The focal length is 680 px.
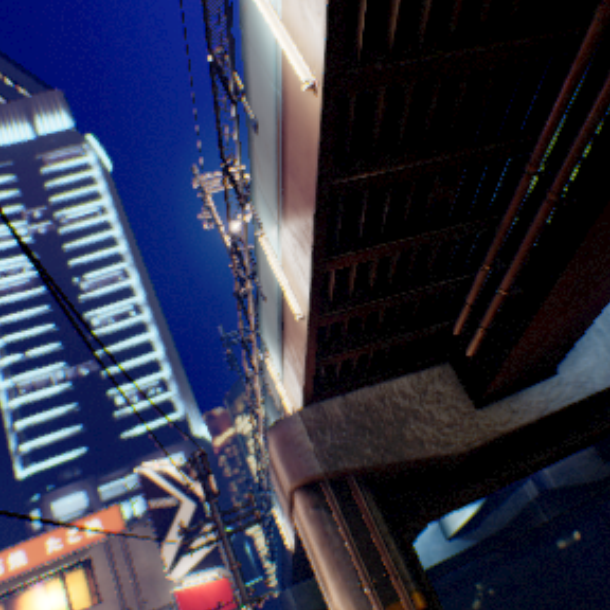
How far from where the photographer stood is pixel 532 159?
9052 millimetres

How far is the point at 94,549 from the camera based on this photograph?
24740 millimetres

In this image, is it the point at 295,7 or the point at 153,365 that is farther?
the point at 153,365

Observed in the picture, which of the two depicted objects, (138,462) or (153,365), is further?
(153,365)

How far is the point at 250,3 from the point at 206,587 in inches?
879

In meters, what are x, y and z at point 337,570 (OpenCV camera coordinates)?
(0.70, 5.23, 13.55)

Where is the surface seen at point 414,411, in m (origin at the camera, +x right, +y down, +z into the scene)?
(2.40, 2.30, 14.58)

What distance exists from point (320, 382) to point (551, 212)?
700 cm

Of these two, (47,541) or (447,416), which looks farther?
(47,541)

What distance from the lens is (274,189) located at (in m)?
10.3

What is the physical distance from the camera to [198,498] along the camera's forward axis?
27.7m

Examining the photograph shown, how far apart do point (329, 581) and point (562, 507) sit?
31.6 meters

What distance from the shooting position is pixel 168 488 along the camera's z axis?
27.0 meters

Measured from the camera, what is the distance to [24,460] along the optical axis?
54.6m

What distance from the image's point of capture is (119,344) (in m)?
59.7

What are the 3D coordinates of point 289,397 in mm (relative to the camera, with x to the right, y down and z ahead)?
(-312, 2145, 16086)

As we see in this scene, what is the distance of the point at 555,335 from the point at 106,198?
6061 cm

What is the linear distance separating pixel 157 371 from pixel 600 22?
178 ft

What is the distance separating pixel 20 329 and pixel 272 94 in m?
56.9

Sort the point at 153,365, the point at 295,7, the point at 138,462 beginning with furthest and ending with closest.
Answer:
the point at 153,365
the point at 138,462
the point at 295,7

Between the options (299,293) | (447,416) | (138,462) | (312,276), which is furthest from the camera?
(138,462)

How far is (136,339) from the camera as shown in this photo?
59905 mm

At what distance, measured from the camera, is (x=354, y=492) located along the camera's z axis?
46.0 feet
